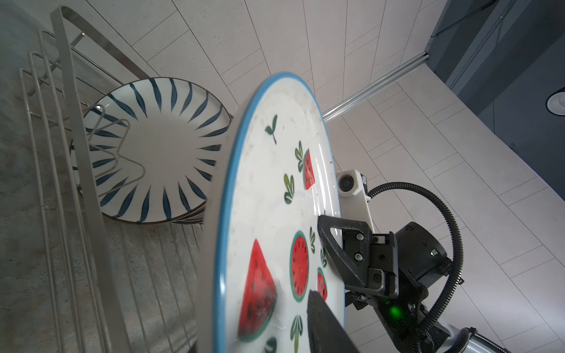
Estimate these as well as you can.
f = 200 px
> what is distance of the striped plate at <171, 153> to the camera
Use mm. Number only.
268
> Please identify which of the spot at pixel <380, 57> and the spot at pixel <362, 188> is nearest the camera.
spot at pixel <362, 188>
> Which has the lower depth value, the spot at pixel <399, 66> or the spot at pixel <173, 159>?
spot at pixel <173, 159>
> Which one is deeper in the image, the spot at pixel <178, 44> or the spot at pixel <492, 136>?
spot at pixel <492, 136>
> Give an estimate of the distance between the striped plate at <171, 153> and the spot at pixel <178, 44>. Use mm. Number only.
326
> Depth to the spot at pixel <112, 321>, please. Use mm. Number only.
125
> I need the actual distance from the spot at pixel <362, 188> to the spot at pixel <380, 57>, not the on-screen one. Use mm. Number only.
715
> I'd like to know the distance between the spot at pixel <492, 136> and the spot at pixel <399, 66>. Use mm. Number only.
410
